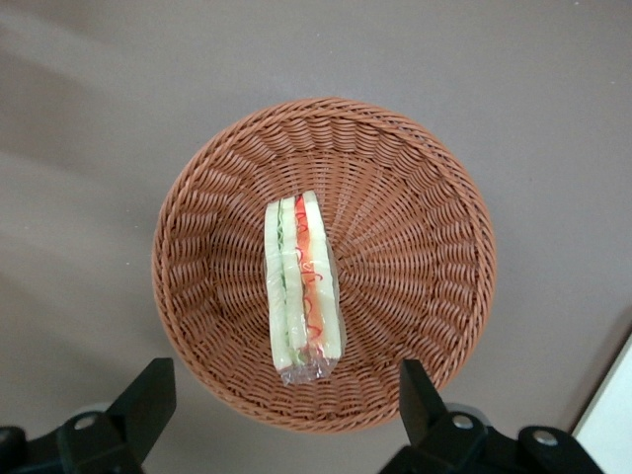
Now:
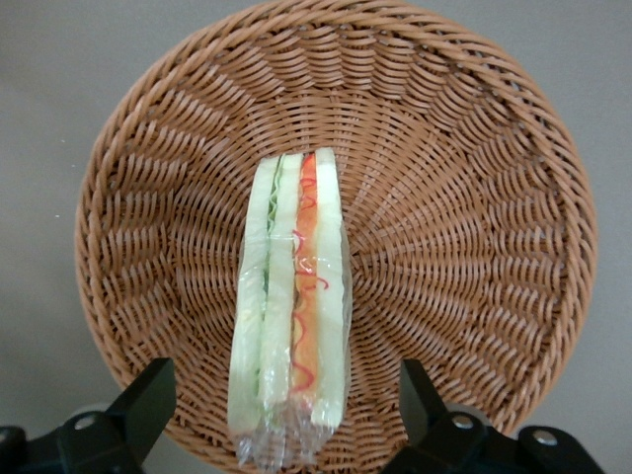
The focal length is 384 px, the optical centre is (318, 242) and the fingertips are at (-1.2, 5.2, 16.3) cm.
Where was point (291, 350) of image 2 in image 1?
[305, 319]
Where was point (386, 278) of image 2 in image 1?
[364, 272]
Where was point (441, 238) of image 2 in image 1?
[397, 239]
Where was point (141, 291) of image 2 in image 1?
[196, 306]
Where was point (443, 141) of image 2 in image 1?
[387, 174]
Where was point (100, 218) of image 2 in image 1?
[168, 258]
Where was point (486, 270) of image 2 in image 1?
[432, 256]
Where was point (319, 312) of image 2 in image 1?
[319, 293]
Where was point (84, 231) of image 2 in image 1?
[158, 268]
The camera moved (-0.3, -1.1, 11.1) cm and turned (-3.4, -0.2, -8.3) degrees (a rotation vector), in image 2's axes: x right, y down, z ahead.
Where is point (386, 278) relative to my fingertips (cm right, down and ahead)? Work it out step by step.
Same point in image 1: (364, 272)
Lens distortion: small
Without the rotation = (364, 272) rotated by (3.4, 0.2, 8.3) degrees = (362, 256)
Disparity in x = 362 - 386 = -24 px
Pixels from centre = 362 - 318 = 44 px
Depth = (focal length * move right - pixels from centre * move ahead) / disparity = (384 * (-0.3) - 44 * 11.1) / (-24) = (-115.2 - 488.4) / (-24) = -603.6 / (-24) = 25.2 cm
Right of the camera = (x - centre x) * depth / focal length = (386 - 318) * 25.2 / 384 = 4.5 cm
Down from the camera = (y - centre y) * depth / focal length = (278 - 242) * 25.2 / 384 = 2.4 cm
From the fingertips = (right, down, depth) - fingertips = (4.5, 2.4, 25.2) - (-1.2, 5.2, 16.3) = (5.7, -2.8, 8.9) cm
Between the fingers? no
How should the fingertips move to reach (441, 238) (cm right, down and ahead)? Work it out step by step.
Same point in image 1: (397, 239)
Lens distortion: small
Without the rotation = (397, 239) rotated by (3.4, 0.2, 8.3) degrees = (400, 228)
Disparity in x = 400 - 441 = -41 px
Pixels from centre = 400 - 318 = 82 px
Depth = (focal length * move right - pixels from centre * move ahead) / disparity = (384 * (-0.3) - 82 * 11.1) / (-41) = (-115.2 - 910.2) / (-41) = -1025.4 / (-41) = 25.0 cm
Right of the camera = (x - centre x) * depth / focal length = (441 - 318) * 25.0 / 384 = 8.0 cm
Down from the camera = (y - centre y) * depth / focal length = (238 - 242) * 25.0 / 384 = -0.3 cm
From the fingertips = (right, down, depth) - fingertips = (8.0, -0.3, 25.0) - (-1.2, 5.2, 16.3) = (9.2, -5.5, 8.7) cm
Between the fingers? no
